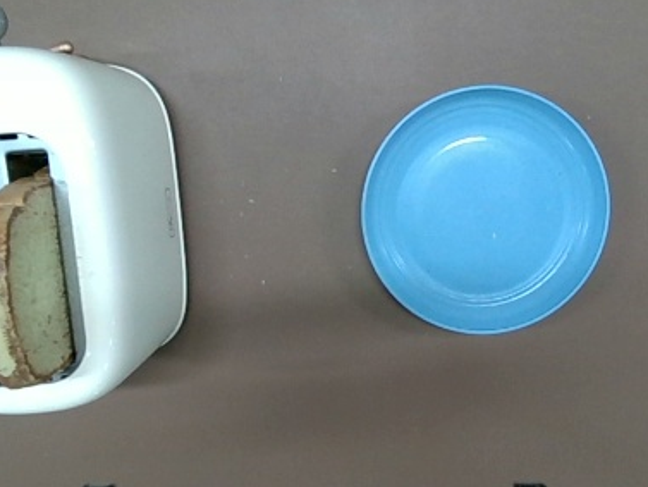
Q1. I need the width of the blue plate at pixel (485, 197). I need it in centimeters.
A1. Around 19.7 cm

